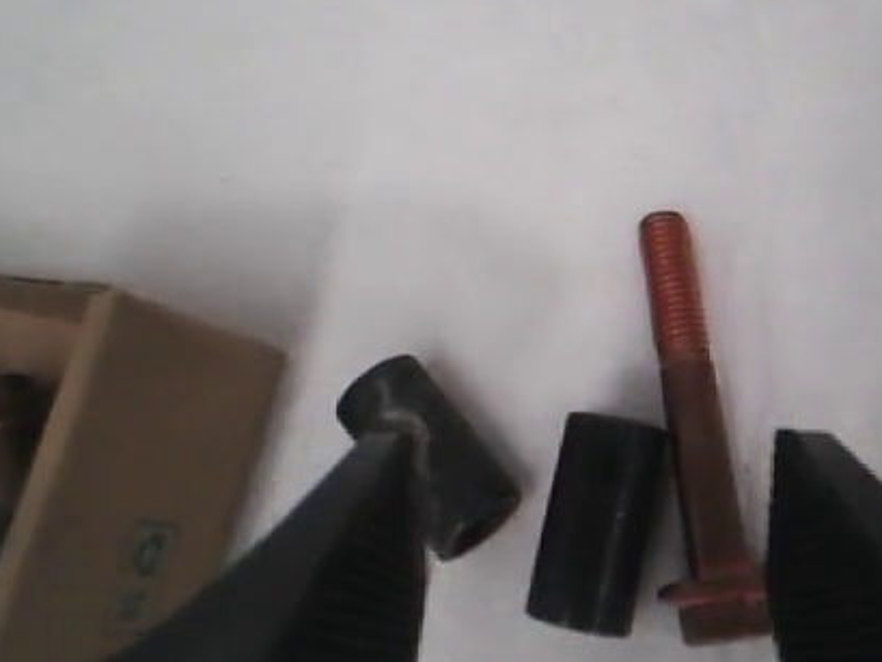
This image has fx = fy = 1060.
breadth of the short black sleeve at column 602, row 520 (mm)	19
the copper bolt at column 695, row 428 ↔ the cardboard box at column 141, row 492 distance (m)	0.09
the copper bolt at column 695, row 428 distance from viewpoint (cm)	19
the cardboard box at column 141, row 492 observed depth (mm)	180
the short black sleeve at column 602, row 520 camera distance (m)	0.18
